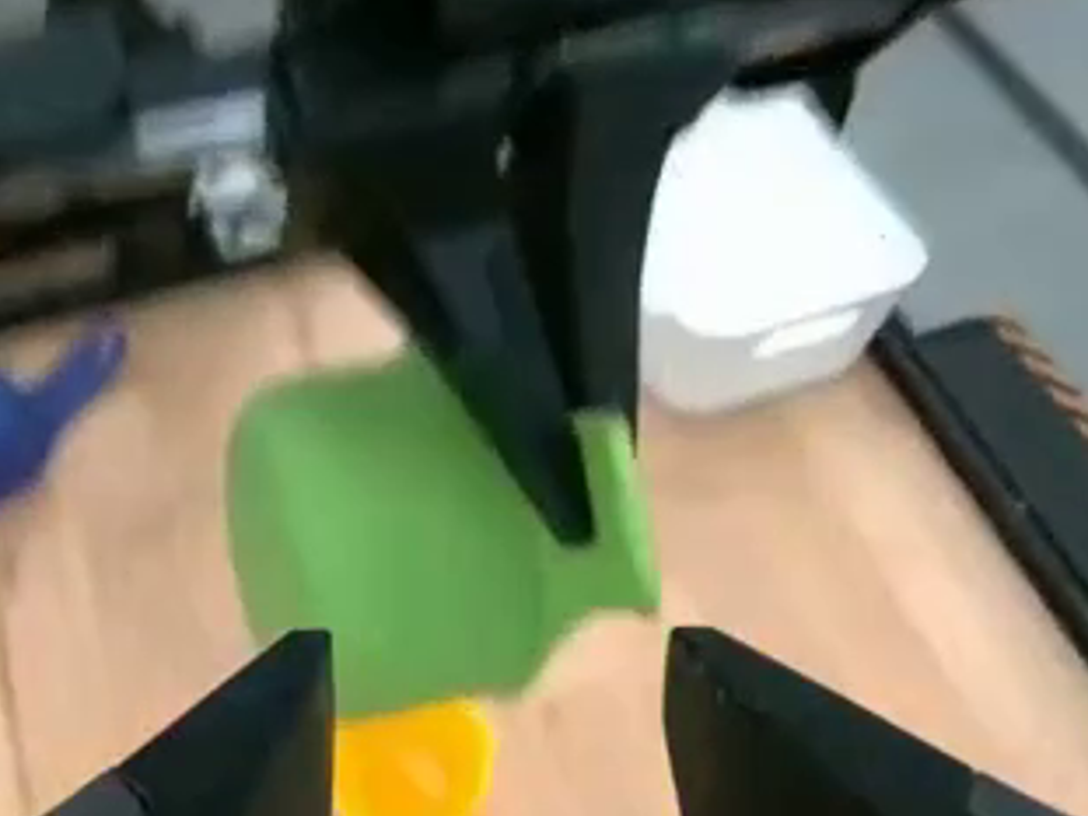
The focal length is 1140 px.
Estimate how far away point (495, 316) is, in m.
0.184
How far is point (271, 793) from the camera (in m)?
0.075
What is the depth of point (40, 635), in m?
0.558
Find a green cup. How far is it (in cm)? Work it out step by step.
Position in the image: (400, 555)
Opposite edges: (403, 356), (471, 696)
Size in pixels = sqrt((471 - 403)^2 + (696 - 356)^2) = 347 px
Actual size: about 6.6 cm
Distance from the camera = focal length * actual size / size in pixels = 1140 * 6.6 / 347 = 21.7 cm
